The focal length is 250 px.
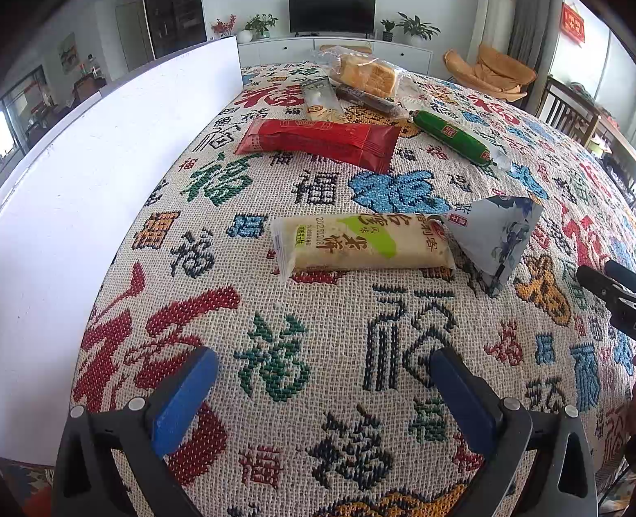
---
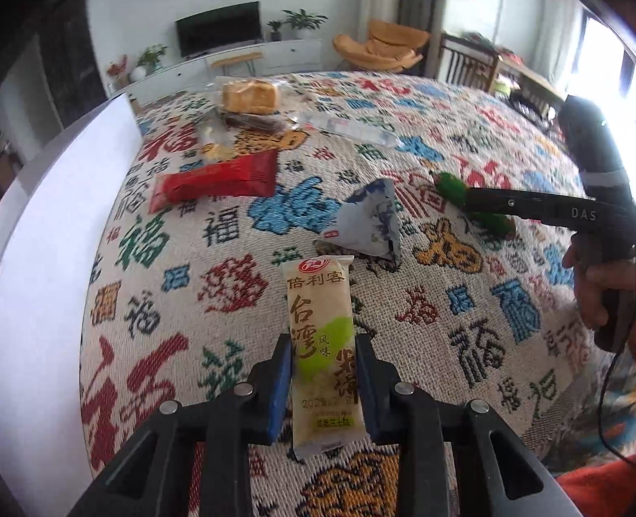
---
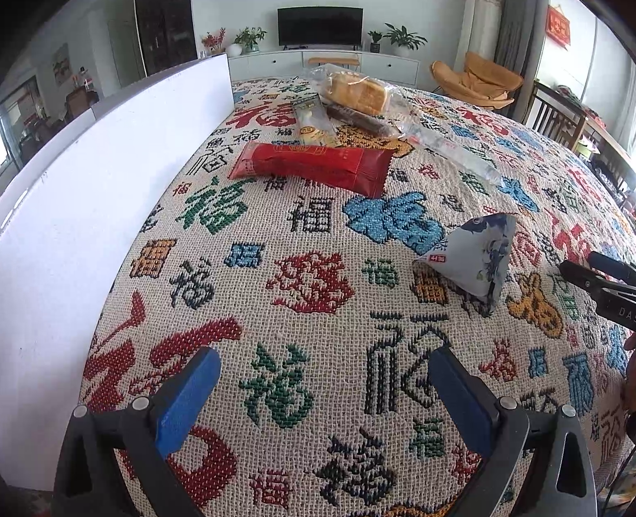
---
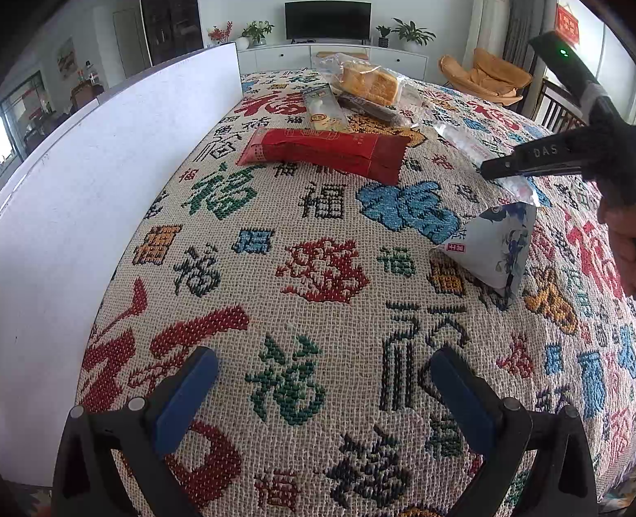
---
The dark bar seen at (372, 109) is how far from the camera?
Around 25.4 centimeters.
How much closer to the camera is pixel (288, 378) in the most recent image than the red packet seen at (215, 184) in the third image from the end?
8.5 centimeters.
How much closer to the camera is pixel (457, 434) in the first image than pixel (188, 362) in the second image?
4.8 centimeters.
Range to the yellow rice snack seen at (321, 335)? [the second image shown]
Around 10.7 centimeters.
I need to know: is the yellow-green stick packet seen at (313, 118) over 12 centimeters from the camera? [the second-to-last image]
Yes.
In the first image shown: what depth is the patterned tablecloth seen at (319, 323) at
Around 11.7 centimeters.
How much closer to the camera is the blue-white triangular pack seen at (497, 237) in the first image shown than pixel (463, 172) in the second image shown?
13.2 centimeters.
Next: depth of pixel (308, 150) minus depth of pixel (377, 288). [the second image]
Around 9.5 centimeters.
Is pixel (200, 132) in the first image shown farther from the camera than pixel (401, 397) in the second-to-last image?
Yes.
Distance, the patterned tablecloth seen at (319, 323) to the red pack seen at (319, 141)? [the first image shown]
Around 12.6 centimeters.
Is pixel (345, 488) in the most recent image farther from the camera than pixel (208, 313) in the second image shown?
No.
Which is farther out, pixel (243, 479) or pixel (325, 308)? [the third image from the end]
Pixel (325, 308).
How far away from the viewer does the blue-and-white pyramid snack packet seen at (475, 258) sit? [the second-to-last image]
Around 12.0 centimeters.
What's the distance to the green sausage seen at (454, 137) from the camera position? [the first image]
Around 19.9 centimeters.
